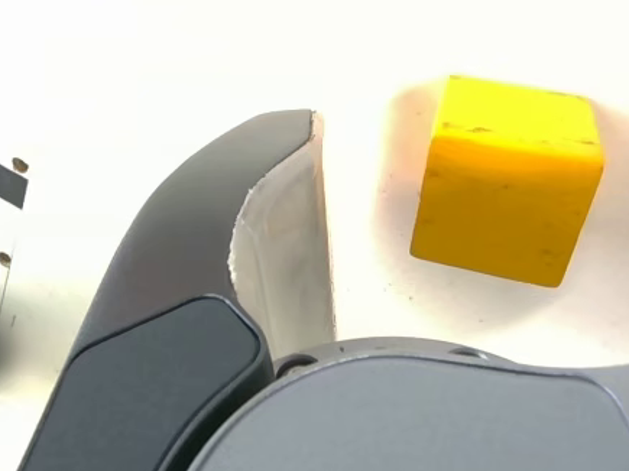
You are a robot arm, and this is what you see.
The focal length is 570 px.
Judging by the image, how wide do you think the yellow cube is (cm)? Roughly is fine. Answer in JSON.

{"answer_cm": 4}

